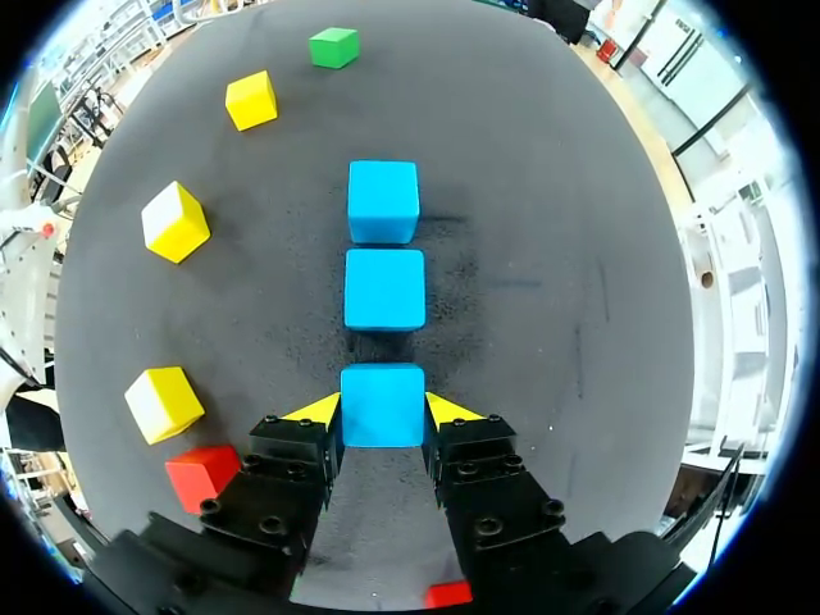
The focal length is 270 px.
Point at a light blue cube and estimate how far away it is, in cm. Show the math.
Position in the image: (382, 188)
Endpoints: (349, 202), (418, 202)
Span in the image = 418 − 349 = 69 px
True span ≈ 2.8 cm
Distance = focal length × true span / span in the image = 270 × 2.8 / 69 = 11.0 cm
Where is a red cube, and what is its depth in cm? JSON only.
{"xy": [200, 473], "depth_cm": 7.8}
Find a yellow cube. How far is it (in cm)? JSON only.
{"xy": [181, 406], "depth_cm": 9.5}
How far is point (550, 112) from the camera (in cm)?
16.0
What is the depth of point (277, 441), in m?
0.060
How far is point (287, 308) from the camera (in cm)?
12.3
